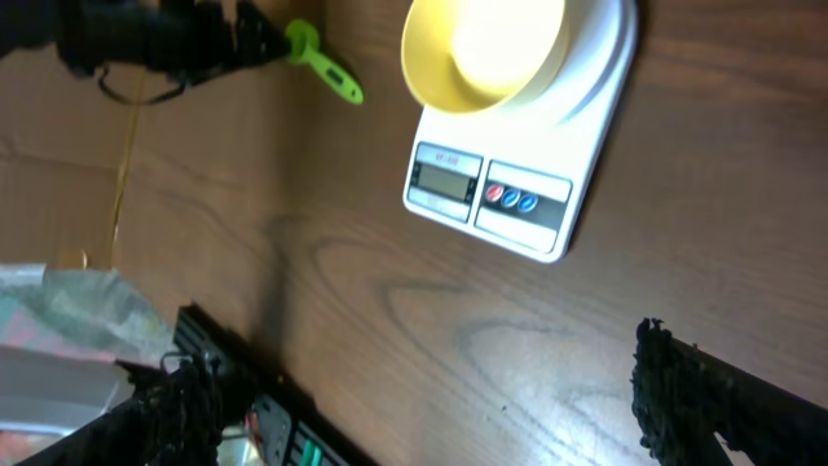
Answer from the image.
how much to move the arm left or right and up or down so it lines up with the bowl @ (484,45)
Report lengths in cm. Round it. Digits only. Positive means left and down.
(-5, -7)
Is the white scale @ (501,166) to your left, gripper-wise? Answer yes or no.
no
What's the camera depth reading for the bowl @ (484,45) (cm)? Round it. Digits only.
31
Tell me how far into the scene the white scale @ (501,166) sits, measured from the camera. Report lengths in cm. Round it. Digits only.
32
